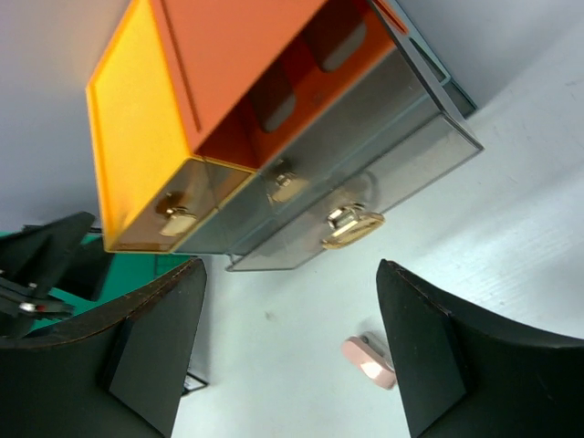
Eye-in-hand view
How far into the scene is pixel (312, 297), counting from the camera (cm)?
47.8 cm
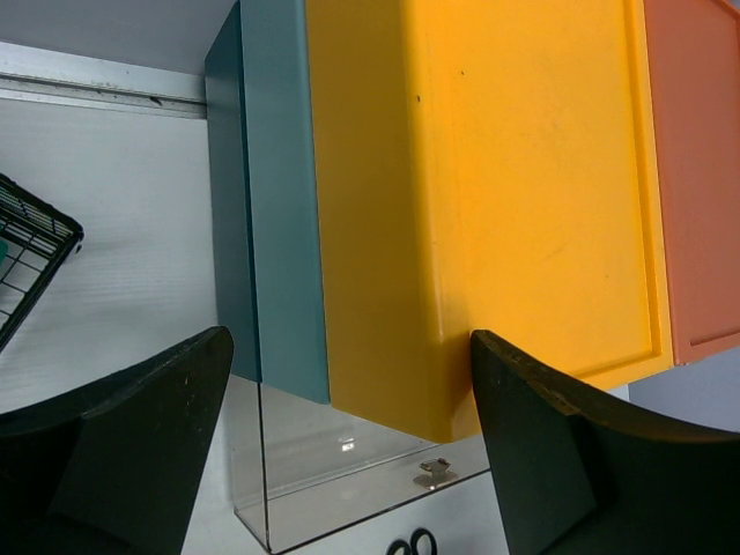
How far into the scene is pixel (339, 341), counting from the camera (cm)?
19.7 cm
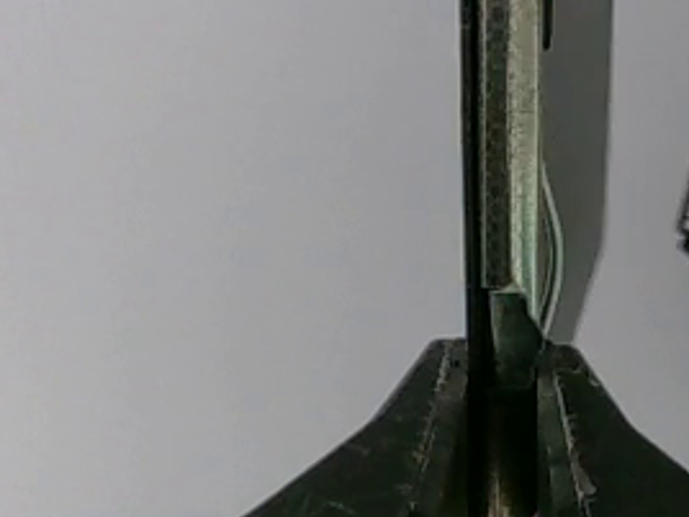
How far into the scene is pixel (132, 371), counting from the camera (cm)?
52.5 cm
